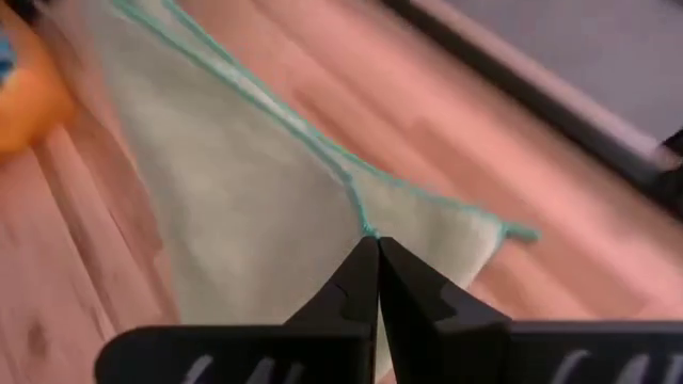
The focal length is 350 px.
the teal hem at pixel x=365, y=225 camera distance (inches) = 11.7
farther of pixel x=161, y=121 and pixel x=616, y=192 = pixel x=161, y=121
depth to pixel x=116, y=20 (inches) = 17.8
